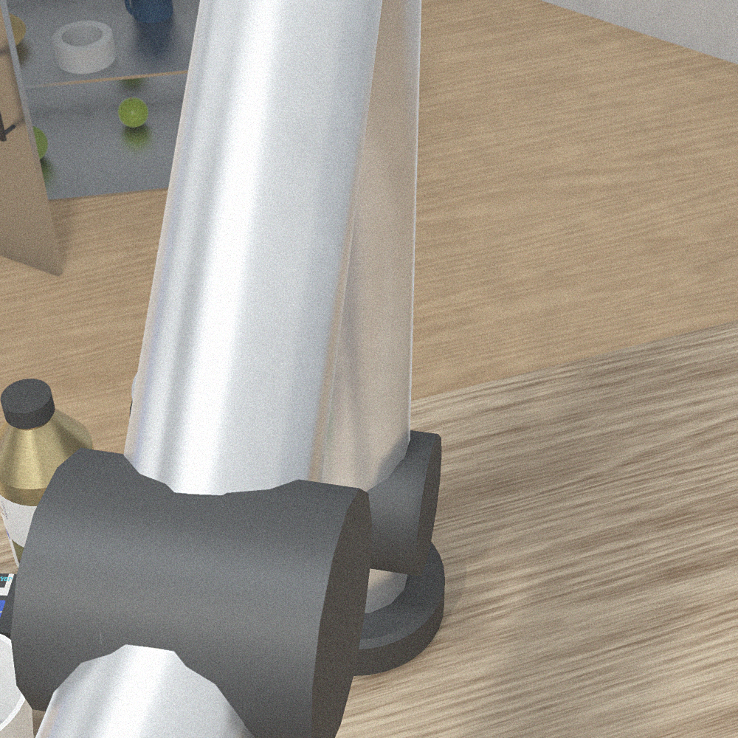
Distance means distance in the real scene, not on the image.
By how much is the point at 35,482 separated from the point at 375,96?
343mm

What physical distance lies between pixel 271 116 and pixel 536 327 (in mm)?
2070

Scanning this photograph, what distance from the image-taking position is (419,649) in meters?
0.887

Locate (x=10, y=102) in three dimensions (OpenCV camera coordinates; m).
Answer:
(-0.600, -0.446, 2.396)

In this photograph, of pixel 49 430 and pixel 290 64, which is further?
pixel 49 430

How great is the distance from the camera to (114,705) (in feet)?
1.341

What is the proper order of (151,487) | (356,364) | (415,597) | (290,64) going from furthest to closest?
(415,597), (356,364), (290,64), (151,487)

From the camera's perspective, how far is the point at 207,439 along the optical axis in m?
0.438

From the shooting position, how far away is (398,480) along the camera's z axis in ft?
2.644

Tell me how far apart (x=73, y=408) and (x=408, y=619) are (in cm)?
160.2

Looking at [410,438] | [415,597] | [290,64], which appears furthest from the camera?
[415,597]

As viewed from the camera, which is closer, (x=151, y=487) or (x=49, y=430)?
(x=151, y=487)

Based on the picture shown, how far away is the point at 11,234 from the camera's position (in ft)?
8.620

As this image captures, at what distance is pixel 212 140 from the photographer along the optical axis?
471 millimetres

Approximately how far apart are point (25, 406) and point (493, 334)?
171.2cm

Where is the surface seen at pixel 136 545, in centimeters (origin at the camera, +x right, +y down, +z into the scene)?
(-6.9, 5.2, 42.2)

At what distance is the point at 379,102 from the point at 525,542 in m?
0.394

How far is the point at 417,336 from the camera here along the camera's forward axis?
250.1cm

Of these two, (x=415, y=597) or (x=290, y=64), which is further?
(x=415, y=597)

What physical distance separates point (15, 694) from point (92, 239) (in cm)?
197.4

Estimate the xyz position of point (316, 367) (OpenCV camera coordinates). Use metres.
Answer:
(-0.017, -0.001, 0.460)

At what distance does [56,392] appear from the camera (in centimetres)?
241.5

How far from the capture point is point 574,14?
3.315 metres
